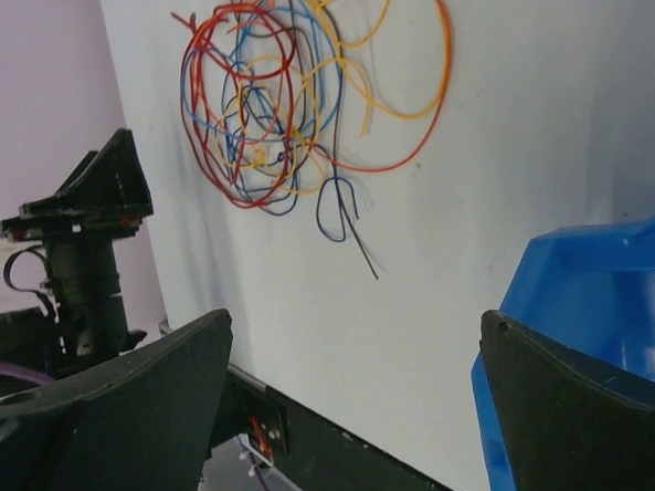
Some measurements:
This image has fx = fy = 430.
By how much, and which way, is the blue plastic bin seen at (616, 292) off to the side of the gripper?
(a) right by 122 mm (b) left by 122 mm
a
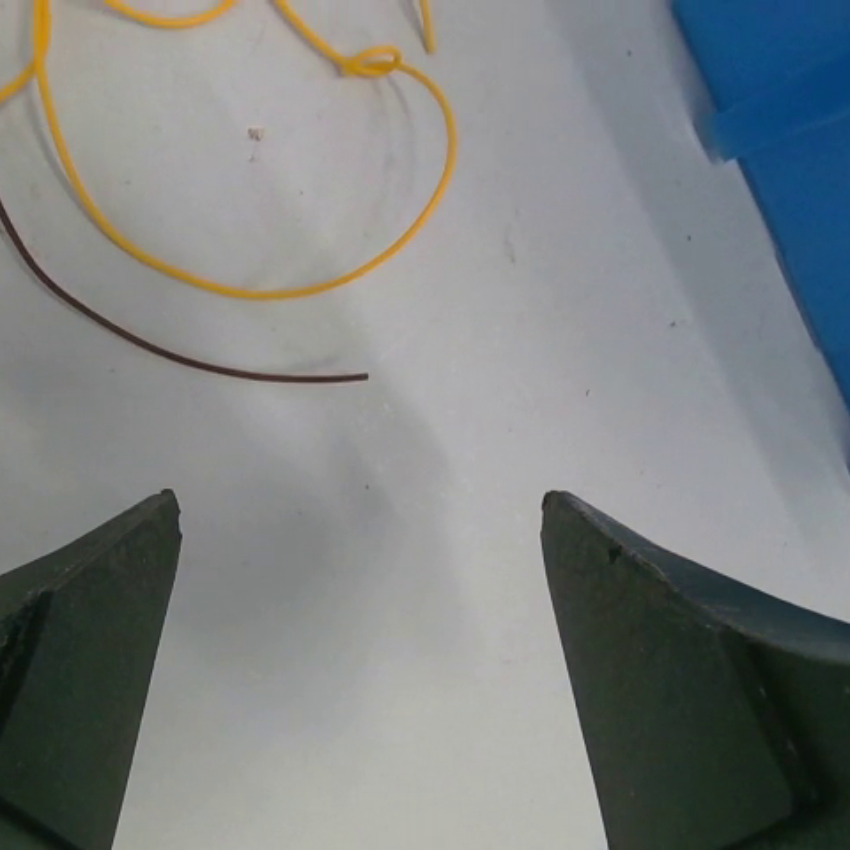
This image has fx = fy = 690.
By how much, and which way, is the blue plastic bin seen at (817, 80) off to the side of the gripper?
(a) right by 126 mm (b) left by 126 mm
a
